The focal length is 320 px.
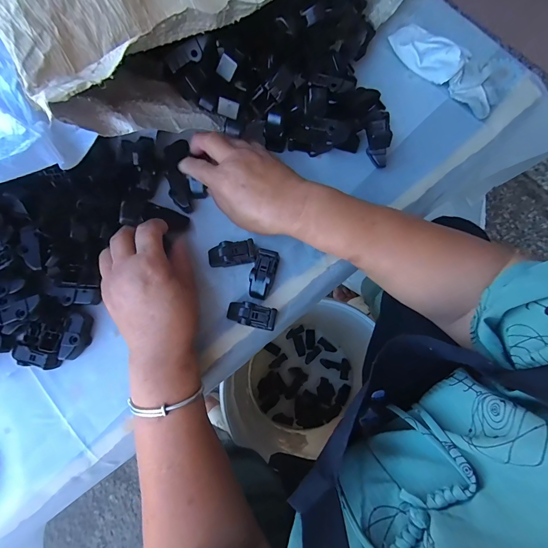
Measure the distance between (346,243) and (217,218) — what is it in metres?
0.14

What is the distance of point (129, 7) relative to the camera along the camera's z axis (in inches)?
10.00

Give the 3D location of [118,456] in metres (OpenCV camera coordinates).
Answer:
(-0.149, 0.175, 0.304)

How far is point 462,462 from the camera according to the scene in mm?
209

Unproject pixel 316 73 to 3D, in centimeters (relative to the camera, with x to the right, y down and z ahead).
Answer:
(4.5, -21.3, 33.5)

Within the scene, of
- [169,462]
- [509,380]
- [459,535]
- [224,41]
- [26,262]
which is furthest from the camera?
[224,41]

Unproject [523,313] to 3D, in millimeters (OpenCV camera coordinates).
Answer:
(182, 29, 231)

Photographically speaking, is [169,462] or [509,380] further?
[169,462]

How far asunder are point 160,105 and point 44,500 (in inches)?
14.70

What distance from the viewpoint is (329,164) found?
36.9 cm

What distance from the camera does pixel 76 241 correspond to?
305 millimetres

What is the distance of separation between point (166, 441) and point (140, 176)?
0.860 ft

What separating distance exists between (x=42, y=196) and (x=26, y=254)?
5.8cm

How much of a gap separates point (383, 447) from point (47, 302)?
13.29 inches

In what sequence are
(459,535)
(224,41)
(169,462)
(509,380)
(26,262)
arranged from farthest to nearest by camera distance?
(224,41), (26,262), (169,462), (509,380), (459,535)

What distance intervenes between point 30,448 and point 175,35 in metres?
0.39

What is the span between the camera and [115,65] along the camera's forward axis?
0.763ft

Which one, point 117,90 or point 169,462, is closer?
point 169,462

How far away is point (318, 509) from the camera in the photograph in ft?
0.68

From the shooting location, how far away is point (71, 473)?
0.954 feet

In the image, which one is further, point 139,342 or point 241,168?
point 241,168

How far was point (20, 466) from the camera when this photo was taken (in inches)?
11.52

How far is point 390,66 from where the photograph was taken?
396mm
